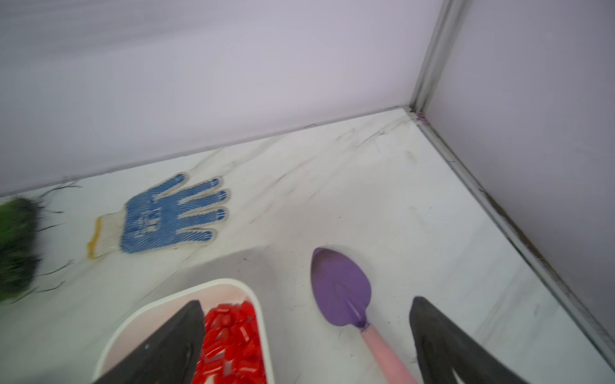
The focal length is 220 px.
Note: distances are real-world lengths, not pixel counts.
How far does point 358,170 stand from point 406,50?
25.1 cm

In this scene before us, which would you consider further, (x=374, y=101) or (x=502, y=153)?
(x=374, y=101)

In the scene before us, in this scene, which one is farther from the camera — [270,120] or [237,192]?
[270,120]

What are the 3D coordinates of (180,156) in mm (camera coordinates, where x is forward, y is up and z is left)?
(489, 66, 280)

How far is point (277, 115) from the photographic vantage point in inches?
18.58

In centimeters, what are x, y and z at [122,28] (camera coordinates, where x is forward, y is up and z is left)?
(31.2, 21.5, 26.4)

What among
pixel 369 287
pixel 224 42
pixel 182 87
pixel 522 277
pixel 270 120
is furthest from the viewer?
pixel 270 120

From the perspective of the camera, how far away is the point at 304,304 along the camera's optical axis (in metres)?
0.281

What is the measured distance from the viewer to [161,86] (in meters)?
0.379

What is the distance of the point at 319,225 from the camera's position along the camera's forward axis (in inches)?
13.77

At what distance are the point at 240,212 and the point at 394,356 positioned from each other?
0.927 feet

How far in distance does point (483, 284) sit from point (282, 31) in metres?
0.462

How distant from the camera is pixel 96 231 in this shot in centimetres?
35.9

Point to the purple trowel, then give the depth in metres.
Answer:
[339,289], 0.265 metres

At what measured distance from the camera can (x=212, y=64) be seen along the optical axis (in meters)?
0.373

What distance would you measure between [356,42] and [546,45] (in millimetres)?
260

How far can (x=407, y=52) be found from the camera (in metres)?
0.437

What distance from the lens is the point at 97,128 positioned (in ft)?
1.329
